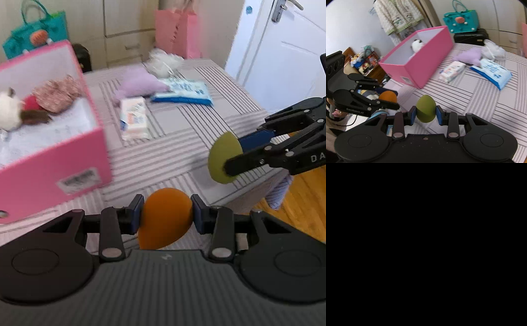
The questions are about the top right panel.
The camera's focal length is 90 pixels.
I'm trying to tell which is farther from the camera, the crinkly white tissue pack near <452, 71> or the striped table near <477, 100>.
The crinkly white tissue pack
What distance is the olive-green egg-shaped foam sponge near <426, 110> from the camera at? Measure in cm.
Approx. 13.6 cm
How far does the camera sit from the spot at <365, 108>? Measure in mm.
Approx. 135 mm
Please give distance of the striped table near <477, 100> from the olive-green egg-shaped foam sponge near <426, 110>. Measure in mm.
Approx. 149 mm
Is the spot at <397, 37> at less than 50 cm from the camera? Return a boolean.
False
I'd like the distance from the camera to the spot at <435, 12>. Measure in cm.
Approx. 97.7 cm
